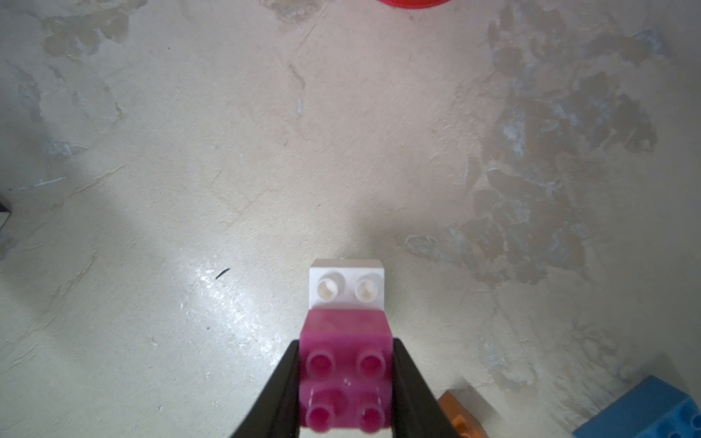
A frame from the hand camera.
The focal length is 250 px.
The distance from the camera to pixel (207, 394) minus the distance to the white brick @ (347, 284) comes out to 6 centimeters.
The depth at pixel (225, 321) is 16 centimeters.
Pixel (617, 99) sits 16 centimeters from the camera.
